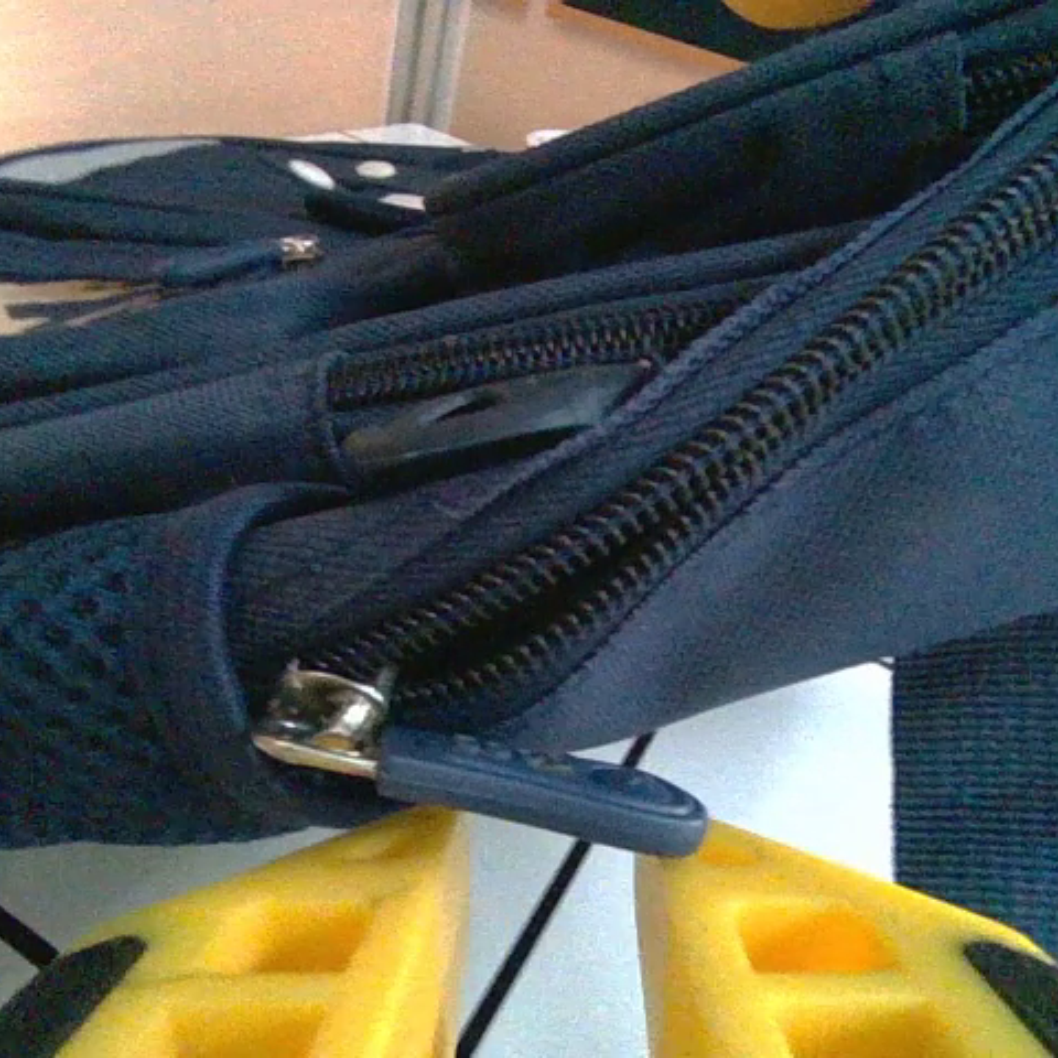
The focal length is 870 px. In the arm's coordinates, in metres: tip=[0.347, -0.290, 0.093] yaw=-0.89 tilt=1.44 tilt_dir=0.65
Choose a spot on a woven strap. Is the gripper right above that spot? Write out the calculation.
Woven strap: at (992, 750)
Going straight down, the gripper lands at: (548, 851)
Error right in the picture ≈ 0.052 m
Error up in the picture ≈ 0.013 m
Picture right, in the arm's axes = (cos(yaw), sin(yaw)) = (cos(-0.89), sin(-0.89)) = (0.629, -0.777)
Picture up, in the arm's axes = (-sin(yaw), cos(yaw)) = (0.777, 0.629)
Move = error right * picture right + error up * picture up = 0.052 * (0.629, -0.777) + 0.013 * (0.777, 0.629) = (0.043, -0.032) m
Target = tip + move = (0.347, -0.290) + (0.043, -0.032) = (0.390, -0.322) m
Length of the move = sqrt(0.043^2 + (-0.032)^2) = 0.054 m
Lined up (within 0.02 m)? 0.054 >= 0.02, so no
